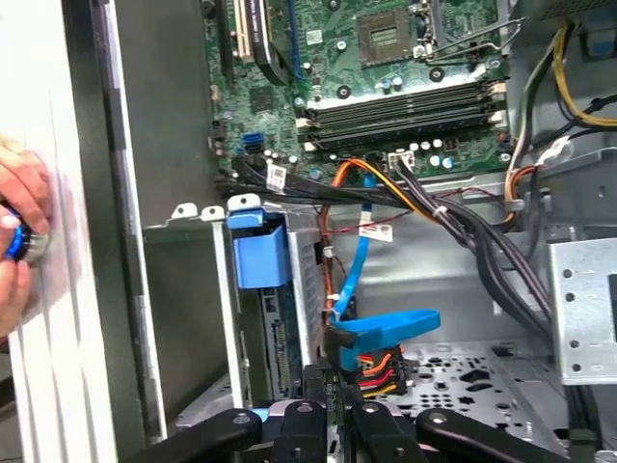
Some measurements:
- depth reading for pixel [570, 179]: 206 millimetres
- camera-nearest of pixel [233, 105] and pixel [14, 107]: Pixel [233, 105]
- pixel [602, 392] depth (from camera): 179 millimetres
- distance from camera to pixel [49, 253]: 422 millimetres
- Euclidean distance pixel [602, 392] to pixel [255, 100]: 312 millimetres
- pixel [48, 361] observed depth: 429 millimetres
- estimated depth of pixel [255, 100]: 340 millimetres
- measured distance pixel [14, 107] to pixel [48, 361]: 289 millimetres
